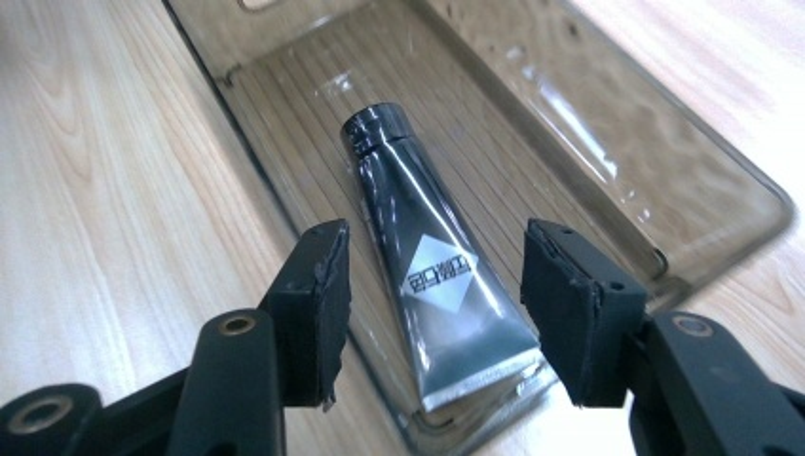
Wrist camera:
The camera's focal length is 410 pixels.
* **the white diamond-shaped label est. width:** 2.8 centimeters
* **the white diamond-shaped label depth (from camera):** 19.0 centimeters
